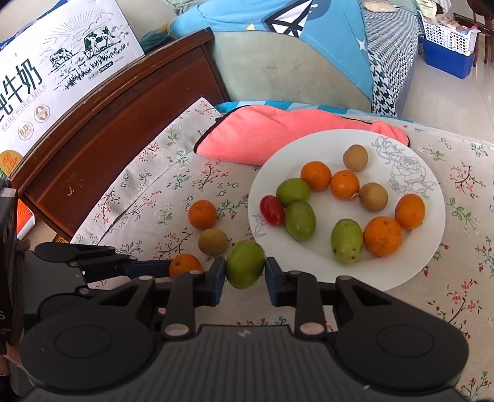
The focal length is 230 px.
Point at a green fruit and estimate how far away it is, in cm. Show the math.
Location: (245, 263)
Opposite edges: (236, 288), (252, 241)
Size in pixels = √((252 - 236)² + (288 - 241)²) = 50 px
True size ≈ 3.1 cm
Depth = focal length × true size / size in pixels = 230 × 3.1 / 50 = 14.3 cm
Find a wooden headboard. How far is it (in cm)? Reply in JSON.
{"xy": [102, 130], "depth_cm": 31.3}
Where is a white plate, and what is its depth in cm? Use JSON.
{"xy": [432, 235], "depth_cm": 15.0}
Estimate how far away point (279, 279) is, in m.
0.100
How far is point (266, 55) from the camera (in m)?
0.354
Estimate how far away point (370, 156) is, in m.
0.235
